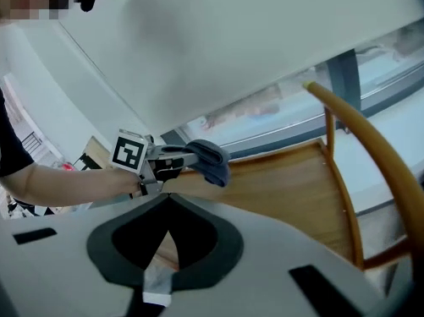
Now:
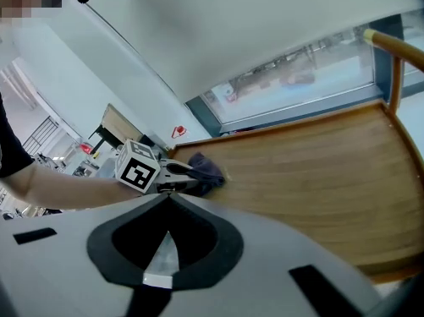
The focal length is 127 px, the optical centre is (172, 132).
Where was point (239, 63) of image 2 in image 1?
[200, 107]
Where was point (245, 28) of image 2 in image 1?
[203, 80]
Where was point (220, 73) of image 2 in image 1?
[185, 114]
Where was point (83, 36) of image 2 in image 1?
[72, 75]
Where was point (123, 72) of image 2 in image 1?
[105, 109]
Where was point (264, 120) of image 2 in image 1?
[230, 149]
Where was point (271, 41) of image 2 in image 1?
[224, 90]
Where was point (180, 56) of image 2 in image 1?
[153, 99]
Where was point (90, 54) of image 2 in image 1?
[78, 92]
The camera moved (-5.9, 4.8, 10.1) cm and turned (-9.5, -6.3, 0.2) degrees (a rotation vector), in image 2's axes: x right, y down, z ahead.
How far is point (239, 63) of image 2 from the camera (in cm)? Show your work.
Same point in image 1: (200, 107)
Lens distortion: too large to triangulate
Depth ≈ 37.1 cm
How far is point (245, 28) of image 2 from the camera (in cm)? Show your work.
Same point in image 1: (203, 80)
Lens distortion: too large to triangulate
Depth ≈ 28.1 cm
